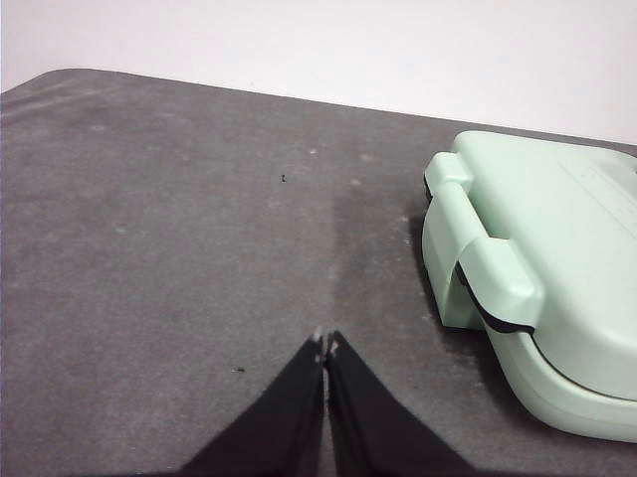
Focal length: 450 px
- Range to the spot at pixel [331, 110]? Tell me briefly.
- That's 65.6 centimetres.
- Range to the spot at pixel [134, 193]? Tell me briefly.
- That's 39.0 centimetres.
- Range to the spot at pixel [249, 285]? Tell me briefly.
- That's 31.2 centimetres.
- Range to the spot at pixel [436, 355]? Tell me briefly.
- That's 28.3 centimetres.
